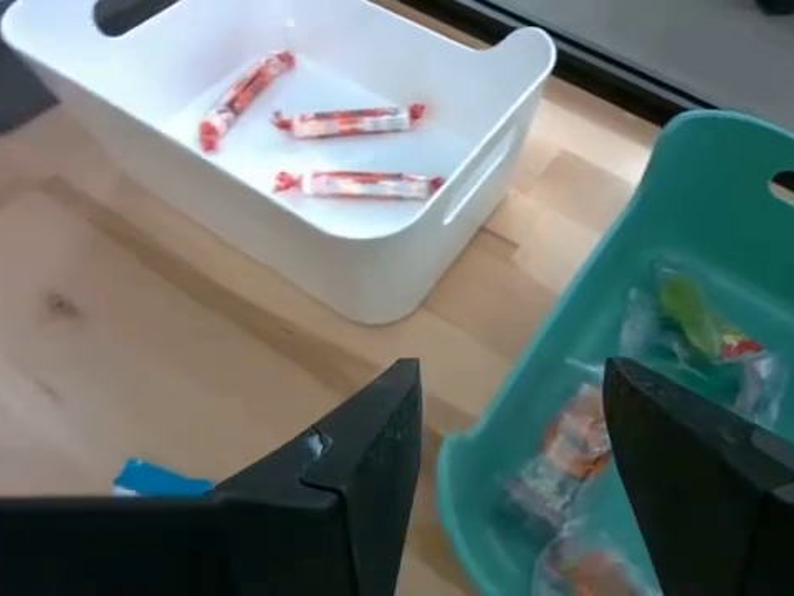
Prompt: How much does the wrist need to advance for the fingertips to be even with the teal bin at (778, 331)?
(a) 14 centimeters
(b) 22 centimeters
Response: a

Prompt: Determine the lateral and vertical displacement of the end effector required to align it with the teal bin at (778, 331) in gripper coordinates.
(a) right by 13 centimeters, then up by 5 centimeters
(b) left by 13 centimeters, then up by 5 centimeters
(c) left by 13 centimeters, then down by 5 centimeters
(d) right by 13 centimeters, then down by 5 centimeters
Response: d

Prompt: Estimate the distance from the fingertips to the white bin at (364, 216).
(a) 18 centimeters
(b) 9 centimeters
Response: a

